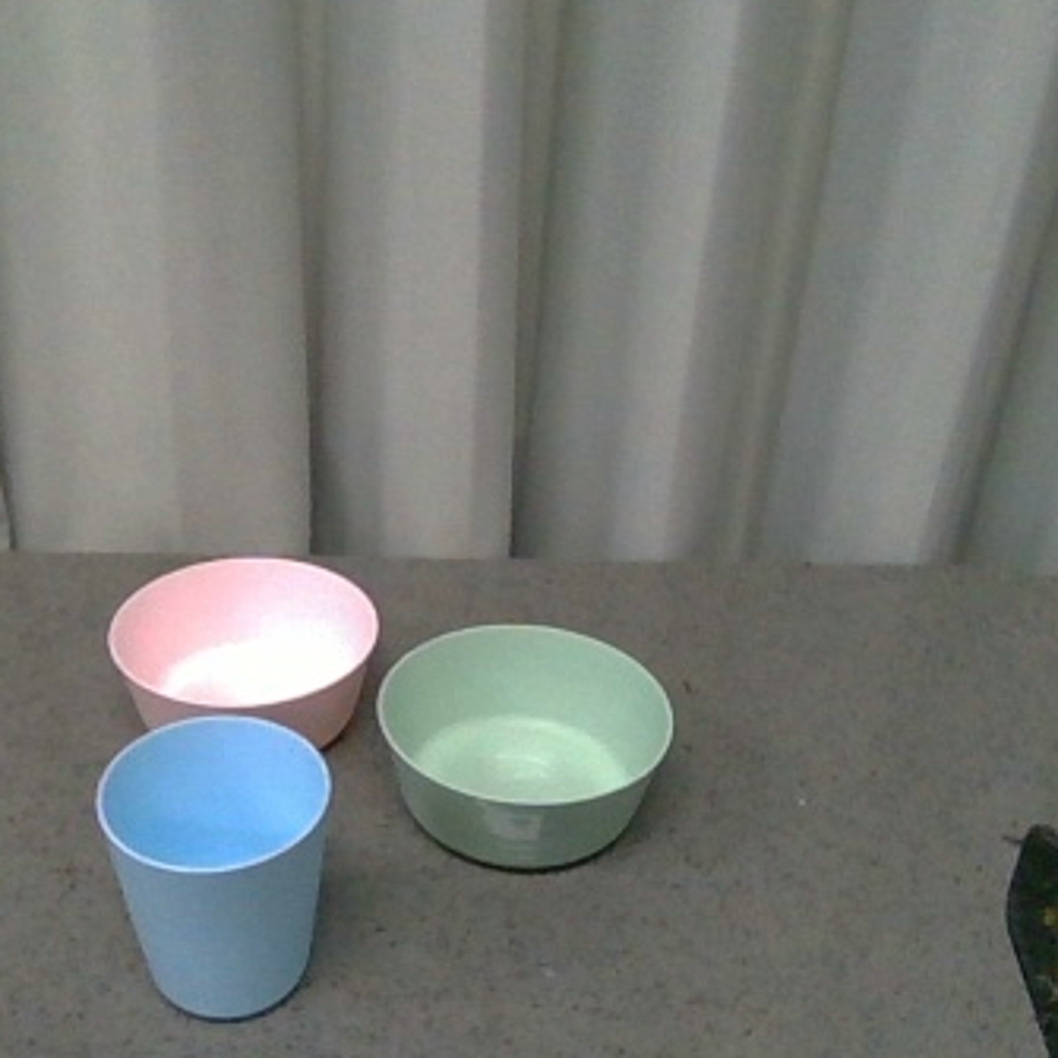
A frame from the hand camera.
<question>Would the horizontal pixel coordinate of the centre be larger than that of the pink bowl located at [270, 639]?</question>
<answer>yes</answer>
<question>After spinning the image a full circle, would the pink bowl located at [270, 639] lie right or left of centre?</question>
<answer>left</answer>
